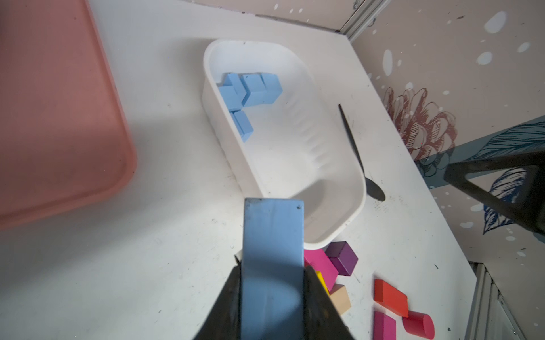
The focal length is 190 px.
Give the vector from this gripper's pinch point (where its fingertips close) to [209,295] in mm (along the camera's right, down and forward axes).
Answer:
(-60, 68, 91)

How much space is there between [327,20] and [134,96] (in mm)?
547

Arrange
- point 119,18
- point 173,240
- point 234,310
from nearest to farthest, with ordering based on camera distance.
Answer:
point 234,310 < point 173,240 < point 119,18

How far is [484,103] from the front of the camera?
17.24 inches

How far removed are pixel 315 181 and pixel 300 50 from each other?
11.21 inches

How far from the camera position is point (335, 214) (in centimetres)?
25.4

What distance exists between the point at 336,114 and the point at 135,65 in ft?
1.151

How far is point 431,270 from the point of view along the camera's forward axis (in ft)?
1.276

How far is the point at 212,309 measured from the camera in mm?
67

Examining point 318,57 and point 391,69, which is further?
point 391,69

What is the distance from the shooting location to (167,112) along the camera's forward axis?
8.89 inches

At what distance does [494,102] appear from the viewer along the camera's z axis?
42.7 cm

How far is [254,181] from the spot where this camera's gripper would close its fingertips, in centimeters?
9.5

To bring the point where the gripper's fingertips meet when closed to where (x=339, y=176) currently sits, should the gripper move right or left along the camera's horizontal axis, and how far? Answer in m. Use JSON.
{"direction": "right", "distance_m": 0.103}

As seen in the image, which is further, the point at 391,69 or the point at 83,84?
the point at 391,69

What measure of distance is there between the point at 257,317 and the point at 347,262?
8.20 inches

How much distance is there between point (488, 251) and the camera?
509 mm

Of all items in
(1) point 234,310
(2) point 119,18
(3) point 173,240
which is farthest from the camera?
(2) point 119,18

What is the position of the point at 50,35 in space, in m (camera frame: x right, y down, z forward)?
(-0.218, -0.120, 0.188)

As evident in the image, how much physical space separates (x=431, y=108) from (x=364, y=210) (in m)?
0.378

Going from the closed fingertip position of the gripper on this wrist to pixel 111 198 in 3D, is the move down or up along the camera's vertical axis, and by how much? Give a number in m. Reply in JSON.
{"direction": "up", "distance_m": 0.023}

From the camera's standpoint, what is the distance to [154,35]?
0.250 meters

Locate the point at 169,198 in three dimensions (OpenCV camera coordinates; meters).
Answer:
(-0.105, 0.032, 0.197)

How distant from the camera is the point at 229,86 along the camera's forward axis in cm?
24.4

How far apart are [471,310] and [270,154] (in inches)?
21.80

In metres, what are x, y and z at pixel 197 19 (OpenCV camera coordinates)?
(-0.115, -0.214, 0.298)

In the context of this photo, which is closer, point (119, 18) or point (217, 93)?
point (217, 93)
